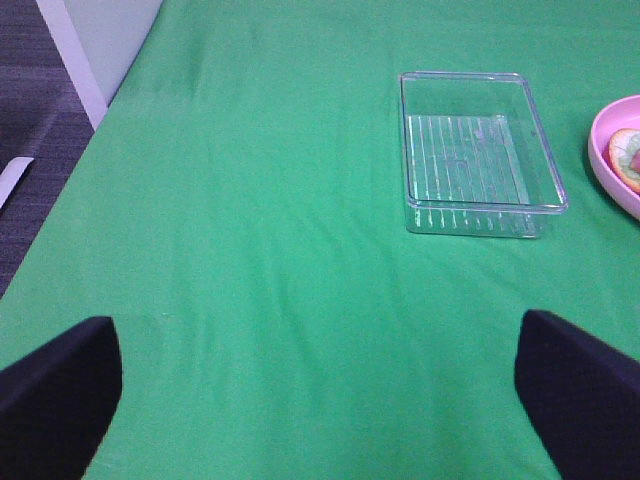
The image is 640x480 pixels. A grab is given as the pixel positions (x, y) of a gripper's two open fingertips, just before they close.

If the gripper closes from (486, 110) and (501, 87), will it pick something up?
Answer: Yes

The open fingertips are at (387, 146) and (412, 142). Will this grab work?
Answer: Yes

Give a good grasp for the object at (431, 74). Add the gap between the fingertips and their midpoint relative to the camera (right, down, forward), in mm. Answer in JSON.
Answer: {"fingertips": [[500, 142], [560, 161]], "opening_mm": 58, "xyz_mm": [209, -65, 490]}

